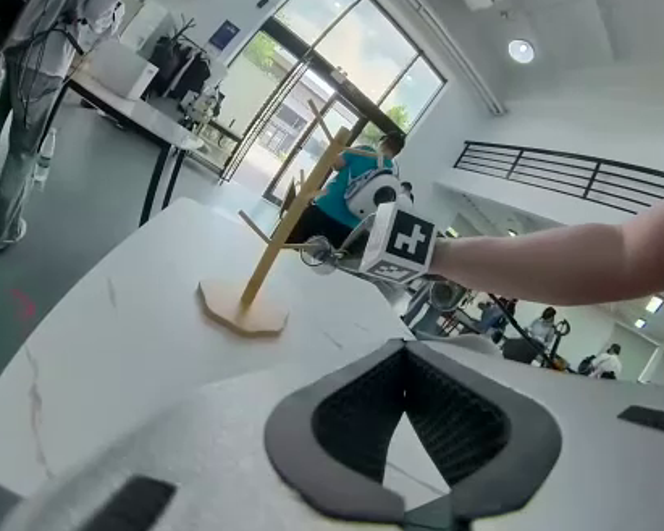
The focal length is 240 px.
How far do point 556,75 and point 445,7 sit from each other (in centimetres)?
271.3

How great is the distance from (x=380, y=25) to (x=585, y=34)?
3.811m

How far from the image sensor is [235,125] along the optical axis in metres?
3.703

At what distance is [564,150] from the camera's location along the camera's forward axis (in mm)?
2506

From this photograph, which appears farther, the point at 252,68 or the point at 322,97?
the point at 322,97

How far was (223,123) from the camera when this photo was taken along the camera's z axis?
142.35 inches

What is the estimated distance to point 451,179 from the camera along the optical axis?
14.977ft

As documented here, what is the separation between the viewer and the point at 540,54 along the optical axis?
2.392 m

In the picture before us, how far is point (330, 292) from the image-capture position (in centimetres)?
69.2

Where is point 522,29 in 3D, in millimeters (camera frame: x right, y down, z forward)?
(3206, -4298, 2226)

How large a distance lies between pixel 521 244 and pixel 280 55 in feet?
15.756

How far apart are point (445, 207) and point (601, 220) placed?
335.4 cm

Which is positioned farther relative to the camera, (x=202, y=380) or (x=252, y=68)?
(x=252, y=68)

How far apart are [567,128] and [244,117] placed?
568.4 cm

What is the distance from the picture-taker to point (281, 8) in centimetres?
286.7

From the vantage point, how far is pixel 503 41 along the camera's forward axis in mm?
2756

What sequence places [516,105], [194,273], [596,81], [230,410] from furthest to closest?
[516,105] > [596,81] > [194,273] > [230,410]

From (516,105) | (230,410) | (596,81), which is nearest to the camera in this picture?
(230,410)

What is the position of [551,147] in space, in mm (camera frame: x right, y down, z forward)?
(3683, -1953, 2729)

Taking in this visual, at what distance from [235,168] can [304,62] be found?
2.173 meters

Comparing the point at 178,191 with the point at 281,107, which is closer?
the point at 178,191

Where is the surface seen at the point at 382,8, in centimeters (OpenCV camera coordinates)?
(58.6, -476.1, 301.2)

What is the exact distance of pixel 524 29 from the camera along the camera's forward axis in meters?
2.199
